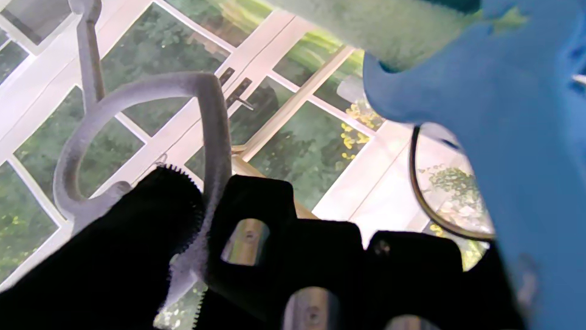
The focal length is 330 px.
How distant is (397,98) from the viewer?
0.290 feet

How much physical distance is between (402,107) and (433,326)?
53mm

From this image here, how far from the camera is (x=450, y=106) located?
0.076 metres

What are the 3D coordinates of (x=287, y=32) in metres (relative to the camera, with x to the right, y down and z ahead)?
(-0.009, -0.232, 0.595)

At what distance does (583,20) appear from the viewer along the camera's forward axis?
0.204 ft

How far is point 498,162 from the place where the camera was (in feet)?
0.212

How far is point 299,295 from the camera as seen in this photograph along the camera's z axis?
6.5 cm

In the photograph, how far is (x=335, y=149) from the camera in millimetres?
493

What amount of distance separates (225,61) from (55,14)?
0.421 metres

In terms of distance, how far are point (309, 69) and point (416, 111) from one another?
0.495 metres

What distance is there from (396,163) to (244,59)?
0.312 m

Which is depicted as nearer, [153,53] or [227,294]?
[227,294]

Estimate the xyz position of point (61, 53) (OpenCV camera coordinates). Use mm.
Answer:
(-457, -219, 660)

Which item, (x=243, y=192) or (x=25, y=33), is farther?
(x=25, y=33)

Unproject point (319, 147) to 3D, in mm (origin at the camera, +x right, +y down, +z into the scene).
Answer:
(40, -26, 496)

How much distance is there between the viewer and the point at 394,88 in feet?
0.292

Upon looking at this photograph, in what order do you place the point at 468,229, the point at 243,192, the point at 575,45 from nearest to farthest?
1. the point at 575,45
2. the point at 243,192
3. the point at 468,229

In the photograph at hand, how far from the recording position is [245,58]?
0.584 metres

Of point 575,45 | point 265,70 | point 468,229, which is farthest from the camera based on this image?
point 265,70

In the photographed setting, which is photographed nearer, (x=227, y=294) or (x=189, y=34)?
(x=227, y=294)

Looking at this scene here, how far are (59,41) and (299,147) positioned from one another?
1.822 ft

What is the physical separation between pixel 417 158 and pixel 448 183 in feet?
0.175

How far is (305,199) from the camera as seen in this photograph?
46.5 cm
